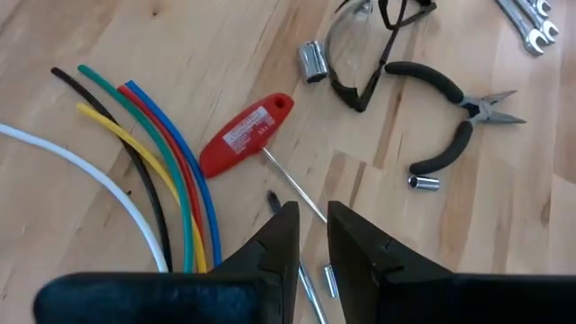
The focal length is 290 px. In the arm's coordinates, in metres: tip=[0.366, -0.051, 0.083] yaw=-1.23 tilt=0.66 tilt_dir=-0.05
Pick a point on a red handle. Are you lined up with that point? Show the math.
Red handle: at (240, 139)
Spot straight below the gripper: (268, 226)
Gap right in the picture ≈ -0.021 m
Gap up in the picture ≈ 0.053 m
Picture right, in the arm's axes = (cos(yaw), sin(yaw)) = (cos(-1.23), sin(-1.23)) = (0.334, -0.942)
Picture up, in the arm's axes = (-sin(yaw), cos(yaw)) = (0.942, 0.334)
Move = gap right × picture right + gap up × picture up = -0.021 × (0.334, -0.942) + 0.053 × (0.942, 0.334) = (0.043, 0.037) m
New position = tip + move = (0.366, -0.051) + (0.043, 0.037) = (0.409, -0.014) m
Length of the move = √(0.043² + 0.037²) = 0.057 m
Lined up (within 0.02 m)? 0.057 ≥ 0.02, so no
